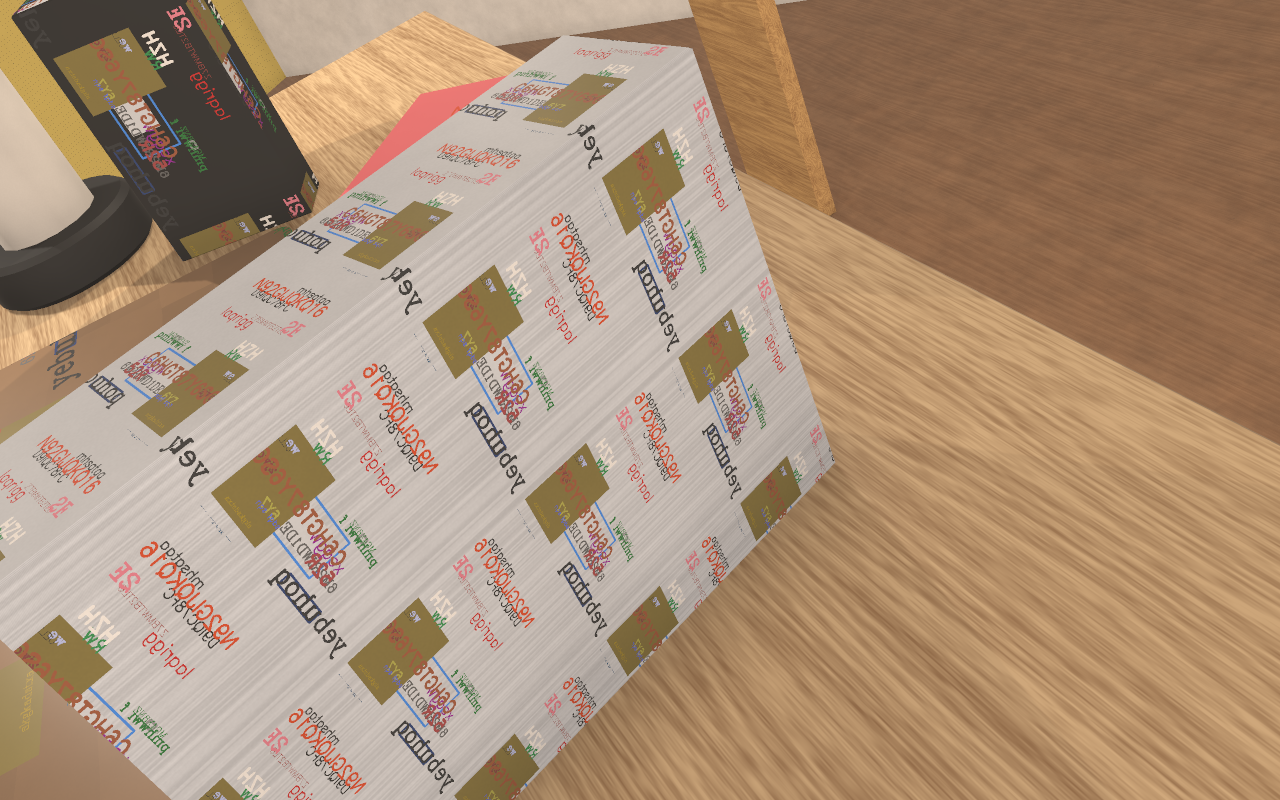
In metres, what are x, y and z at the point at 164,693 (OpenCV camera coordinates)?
(-0.111, 0.069, 0.281)

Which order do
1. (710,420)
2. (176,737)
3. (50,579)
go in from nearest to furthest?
(50,579)
(176,737)
(710,420)

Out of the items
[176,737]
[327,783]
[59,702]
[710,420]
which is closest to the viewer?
[176,737]

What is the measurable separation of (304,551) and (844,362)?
245 mm

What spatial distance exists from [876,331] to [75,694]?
319mm

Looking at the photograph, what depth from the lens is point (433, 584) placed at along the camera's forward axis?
12.81 inches

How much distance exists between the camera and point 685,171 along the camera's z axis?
1.129ft

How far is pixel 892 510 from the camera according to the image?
405 millimetres

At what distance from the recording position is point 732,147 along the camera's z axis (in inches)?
98.18

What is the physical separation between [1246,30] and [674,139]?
7.194ft

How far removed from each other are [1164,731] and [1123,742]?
0.035 feet

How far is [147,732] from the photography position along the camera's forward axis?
0.281m

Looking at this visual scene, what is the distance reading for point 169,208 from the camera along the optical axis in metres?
0.751

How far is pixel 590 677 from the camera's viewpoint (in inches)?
14.84

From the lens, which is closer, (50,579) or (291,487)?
(50,579)

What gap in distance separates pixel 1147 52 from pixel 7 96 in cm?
202.3

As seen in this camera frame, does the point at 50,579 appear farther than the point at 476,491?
No

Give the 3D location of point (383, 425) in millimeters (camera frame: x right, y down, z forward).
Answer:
(-64, 6, 301)

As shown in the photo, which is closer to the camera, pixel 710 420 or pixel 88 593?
pixel 88 593

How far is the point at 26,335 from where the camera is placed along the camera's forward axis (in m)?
0.774

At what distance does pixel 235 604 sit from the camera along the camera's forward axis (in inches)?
11.31

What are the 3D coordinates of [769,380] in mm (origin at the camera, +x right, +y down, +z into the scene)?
(42, -6, 394)

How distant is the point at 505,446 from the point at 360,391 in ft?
0.161
